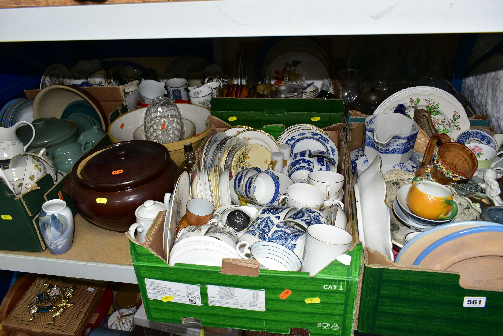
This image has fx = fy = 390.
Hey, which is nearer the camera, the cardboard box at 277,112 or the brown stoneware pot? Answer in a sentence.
Pretty sure it's the brown stoneware pot.
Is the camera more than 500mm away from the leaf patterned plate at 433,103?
yep
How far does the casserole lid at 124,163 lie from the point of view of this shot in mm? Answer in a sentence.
Its depth is about 889mm.
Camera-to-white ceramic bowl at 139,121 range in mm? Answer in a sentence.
It's about 1276mm away.
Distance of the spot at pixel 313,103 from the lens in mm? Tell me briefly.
Maybe 1117mm.
